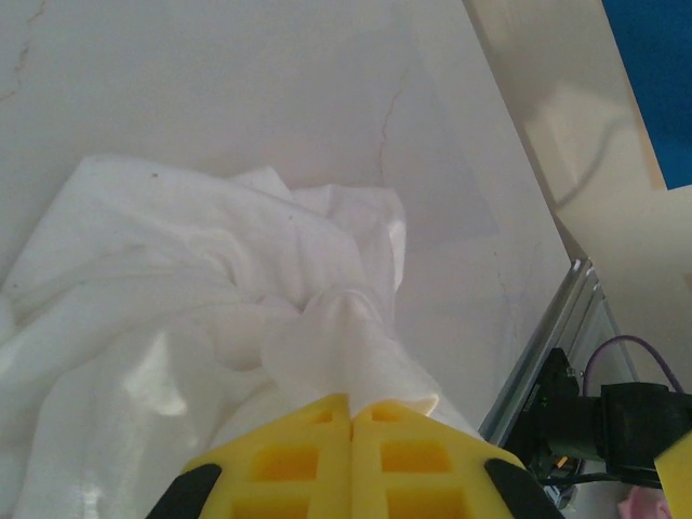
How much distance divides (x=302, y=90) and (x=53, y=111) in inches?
6.77

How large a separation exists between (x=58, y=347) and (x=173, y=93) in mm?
164

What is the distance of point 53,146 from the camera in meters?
0.210

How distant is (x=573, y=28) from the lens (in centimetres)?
54.0

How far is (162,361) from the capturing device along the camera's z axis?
170mm

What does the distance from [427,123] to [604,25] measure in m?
0.294

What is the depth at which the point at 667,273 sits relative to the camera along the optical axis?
1.998 ft

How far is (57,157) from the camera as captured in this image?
0.691ft

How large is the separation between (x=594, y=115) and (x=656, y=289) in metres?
0.278

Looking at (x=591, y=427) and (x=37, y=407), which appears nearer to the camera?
(x=37, y=407)

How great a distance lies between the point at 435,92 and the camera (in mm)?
457

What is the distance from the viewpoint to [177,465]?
0.174m

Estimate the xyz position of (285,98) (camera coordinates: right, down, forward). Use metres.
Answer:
(-0.045, -0.119, 0.316)

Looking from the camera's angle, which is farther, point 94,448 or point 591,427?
point 591,427

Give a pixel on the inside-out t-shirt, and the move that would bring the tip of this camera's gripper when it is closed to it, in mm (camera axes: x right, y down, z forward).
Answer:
[162,303], offset (-83, -15, 94)

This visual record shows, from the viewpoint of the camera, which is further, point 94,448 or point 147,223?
point 147,223

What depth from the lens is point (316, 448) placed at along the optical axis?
0.071 metres

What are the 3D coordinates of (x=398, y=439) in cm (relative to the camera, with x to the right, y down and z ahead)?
(0.9, 3.1, 7.2)
